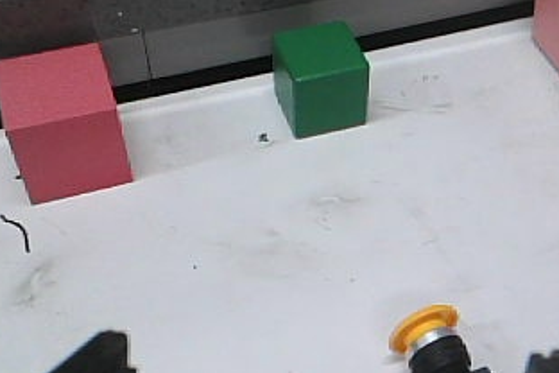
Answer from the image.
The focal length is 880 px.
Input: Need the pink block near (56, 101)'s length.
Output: 8.2 centimetres
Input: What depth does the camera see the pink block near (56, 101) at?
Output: 48.2 centimetres
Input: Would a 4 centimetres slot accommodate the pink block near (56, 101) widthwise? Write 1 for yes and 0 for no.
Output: 0
